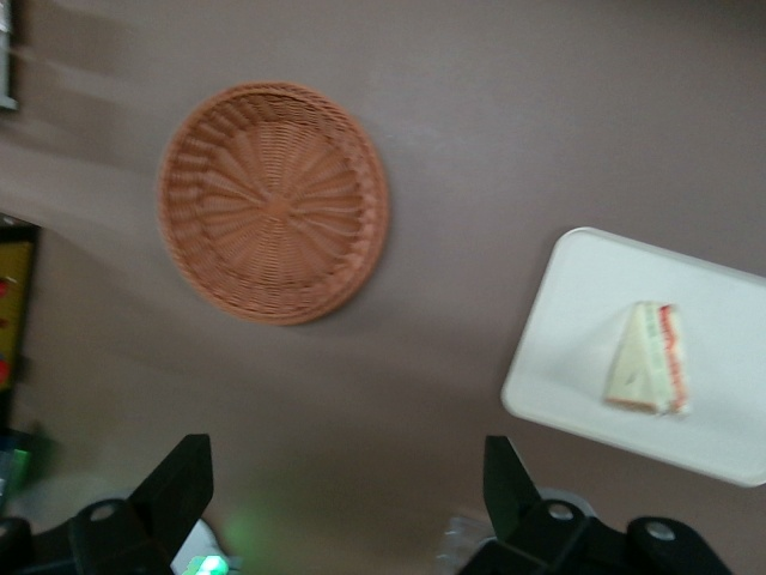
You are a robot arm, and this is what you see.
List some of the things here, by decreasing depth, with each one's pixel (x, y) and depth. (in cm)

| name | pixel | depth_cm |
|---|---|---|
| yellow black control box | [18, 237] | 62.8 |
| white rectangular tray | [576, 322] | 60.8 |
| brown wicker basket | [273, 199] | 60.5 |

